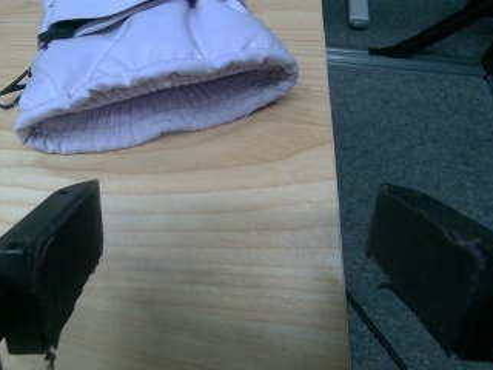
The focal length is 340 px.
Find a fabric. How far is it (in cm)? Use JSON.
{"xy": [187, 65], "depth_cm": 12.6}
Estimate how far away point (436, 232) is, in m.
0.070
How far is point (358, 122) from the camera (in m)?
1.026
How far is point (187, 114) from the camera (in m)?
0.149
